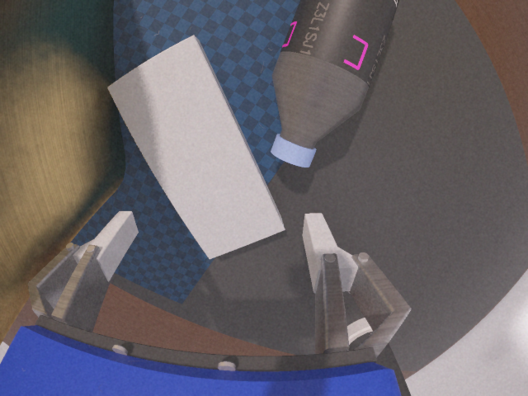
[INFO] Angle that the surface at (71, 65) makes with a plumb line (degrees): 0°
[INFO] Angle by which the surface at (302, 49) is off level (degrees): 47°
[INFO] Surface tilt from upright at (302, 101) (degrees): 49°
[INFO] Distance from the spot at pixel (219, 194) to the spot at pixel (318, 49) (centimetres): 12.5 centimetres
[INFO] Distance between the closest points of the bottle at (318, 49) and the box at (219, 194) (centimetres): 1.5 centimetres
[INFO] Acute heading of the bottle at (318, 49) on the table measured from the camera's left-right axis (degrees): 71°
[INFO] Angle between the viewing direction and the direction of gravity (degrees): 27°
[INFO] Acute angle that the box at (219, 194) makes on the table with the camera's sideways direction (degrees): 67°
